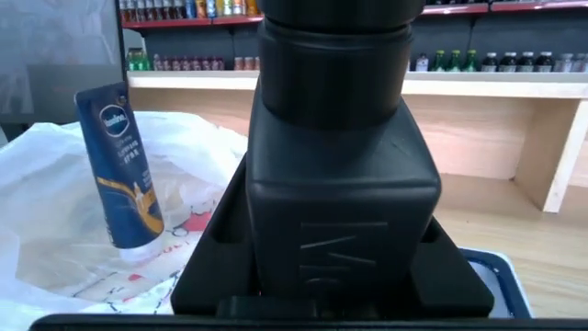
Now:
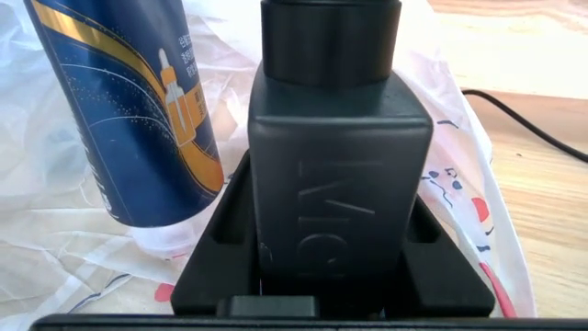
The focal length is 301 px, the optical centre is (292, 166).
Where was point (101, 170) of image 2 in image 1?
[112, 224]
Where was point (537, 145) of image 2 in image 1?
hidden
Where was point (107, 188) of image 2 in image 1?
[113, 231]
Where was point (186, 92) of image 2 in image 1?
[146, 194]
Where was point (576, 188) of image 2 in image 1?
hidden
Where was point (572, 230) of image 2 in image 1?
hidden
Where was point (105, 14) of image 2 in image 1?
[118, 176]
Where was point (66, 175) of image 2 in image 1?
[92, 228]
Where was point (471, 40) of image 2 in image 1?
hidden
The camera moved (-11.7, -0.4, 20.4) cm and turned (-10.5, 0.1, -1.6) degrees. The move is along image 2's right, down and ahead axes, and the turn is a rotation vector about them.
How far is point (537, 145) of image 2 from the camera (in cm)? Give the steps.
In image 1: hidden, so can't triangulate
Depth ≈ 26.0 cm
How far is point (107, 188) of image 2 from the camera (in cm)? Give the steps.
In image 1: (113, 231)
Lens distortion: small
With the camera's turn undone = (113, 231) rotated by (10.5, -0.1, 1.6) degrees = (115, 170)
Shift in y = 170 - 188 = -18 px
Pixels from centre = 170 - 166 = 4 px
Depth = (focal length × move down - pixels from centre × move ahead) / shift = (301 × (-0.4) - 4 × 20.4) / (-18) = (-120.4 - 81.6) / (-18) = -202 / (-18) = 11.2 cm
